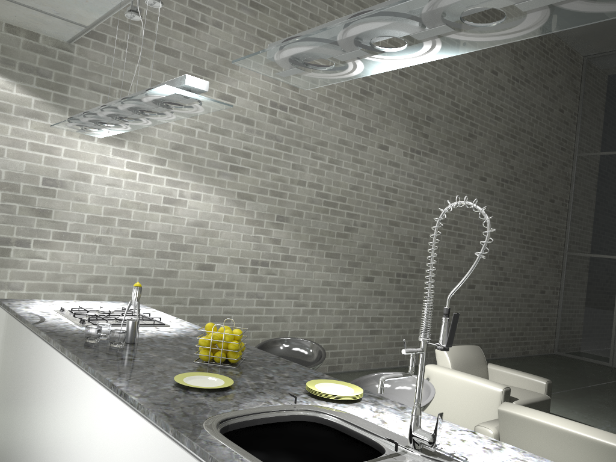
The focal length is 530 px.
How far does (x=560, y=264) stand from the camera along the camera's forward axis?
10.6 meters

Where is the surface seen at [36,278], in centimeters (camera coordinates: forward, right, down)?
(441, -224, 40)

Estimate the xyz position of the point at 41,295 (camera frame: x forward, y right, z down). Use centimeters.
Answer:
(444, -221, 53)

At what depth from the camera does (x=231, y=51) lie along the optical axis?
5.49 meters

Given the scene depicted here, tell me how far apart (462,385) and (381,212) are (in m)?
2.84

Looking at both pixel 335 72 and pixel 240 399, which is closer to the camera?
pixel 335 72

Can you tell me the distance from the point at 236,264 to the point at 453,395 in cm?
251

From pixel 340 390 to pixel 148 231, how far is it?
3.45m

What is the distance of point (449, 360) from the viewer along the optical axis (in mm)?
5123

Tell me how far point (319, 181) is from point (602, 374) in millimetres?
6152

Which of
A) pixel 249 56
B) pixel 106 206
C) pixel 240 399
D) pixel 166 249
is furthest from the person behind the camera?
pixel 166 249

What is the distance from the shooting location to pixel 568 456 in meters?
3.01

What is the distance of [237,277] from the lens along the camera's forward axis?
568 cm

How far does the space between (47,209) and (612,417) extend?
6.32 metres

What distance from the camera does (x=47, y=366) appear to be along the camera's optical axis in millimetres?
2416

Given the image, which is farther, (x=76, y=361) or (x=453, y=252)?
(x=453, y=252)

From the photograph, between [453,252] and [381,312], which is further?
[453,252]

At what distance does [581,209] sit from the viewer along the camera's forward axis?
1047 centimetres

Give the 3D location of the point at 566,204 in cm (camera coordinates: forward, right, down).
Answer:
(1062, 515, -53)

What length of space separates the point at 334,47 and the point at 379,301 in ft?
19.8

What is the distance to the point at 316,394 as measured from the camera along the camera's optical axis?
6.38 feet

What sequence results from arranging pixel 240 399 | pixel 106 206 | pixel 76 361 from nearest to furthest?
pixel 240 399 < pixel 76 361 < pixel 106 206

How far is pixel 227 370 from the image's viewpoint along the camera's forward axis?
2.21 metres
